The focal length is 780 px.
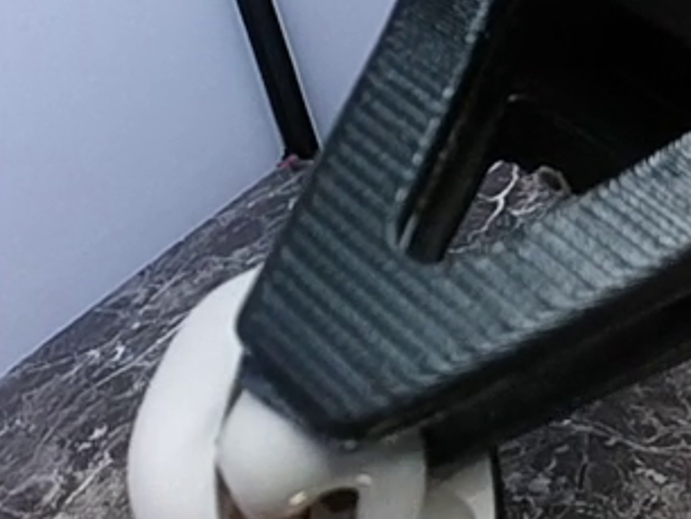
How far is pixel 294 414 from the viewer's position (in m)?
0.07

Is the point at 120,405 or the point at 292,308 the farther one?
the point at 120,405

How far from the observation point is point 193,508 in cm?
6.9

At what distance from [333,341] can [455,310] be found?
0.033 ft

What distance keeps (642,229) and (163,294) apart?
0.62 metres

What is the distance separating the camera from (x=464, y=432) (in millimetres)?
78

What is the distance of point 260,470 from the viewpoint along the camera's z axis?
6.7cm

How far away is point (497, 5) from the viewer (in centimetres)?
7.0

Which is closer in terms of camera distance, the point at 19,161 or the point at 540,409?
the point at 540,409

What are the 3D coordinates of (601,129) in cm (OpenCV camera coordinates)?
(3.5, -1.7, 10.0)

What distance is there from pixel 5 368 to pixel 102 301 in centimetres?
10.9

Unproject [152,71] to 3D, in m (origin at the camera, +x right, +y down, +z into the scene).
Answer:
(-0.203, -0.193, 0.775)

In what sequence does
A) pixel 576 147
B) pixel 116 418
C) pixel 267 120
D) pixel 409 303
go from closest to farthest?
pixel 409 303, pixel 576 147, pixel 116 418, pixel 267 120

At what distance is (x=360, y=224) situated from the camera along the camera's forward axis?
6.5 cm

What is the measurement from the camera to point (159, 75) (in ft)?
2.56

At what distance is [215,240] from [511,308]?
685mm

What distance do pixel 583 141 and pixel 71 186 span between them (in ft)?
2.18

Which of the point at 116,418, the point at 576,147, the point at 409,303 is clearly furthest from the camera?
the point at 116,418

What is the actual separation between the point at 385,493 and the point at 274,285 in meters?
0.02

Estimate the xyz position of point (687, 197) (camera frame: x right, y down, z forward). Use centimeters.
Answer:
(2.8, -0.5, 5.9)

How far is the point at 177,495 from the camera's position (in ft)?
0.23

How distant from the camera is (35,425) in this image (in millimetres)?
510

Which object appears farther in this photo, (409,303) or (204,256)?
(204,256)
